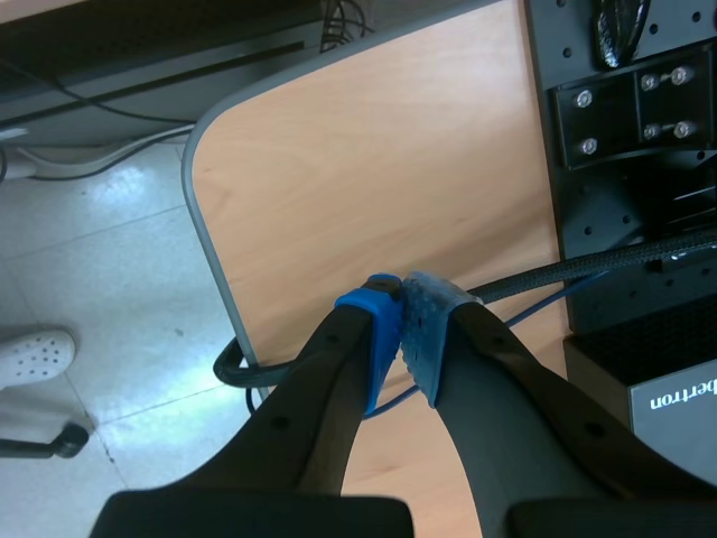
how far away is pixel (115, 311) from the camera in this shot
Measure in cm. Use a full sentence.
Along the camera's viewing axis, pixel (115, 311) is 105.7 cm out.
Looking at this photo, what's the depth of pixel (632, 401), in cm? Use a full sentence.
In camera coordinates, pixel (632, 401) has a depth of 27.8 cm.
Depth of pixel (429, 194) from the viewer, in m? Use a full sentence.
Pixel (429, 194) lies at roughly 0.302 m from the camera.
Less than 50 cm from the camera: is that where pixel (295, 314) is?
yes
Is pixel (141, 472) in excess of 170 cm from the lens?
no
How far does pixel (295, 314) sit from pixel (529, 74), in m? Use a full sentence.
The estimated distance from pixel (295, 314) to pixel (529, 74) is 0.227 m.
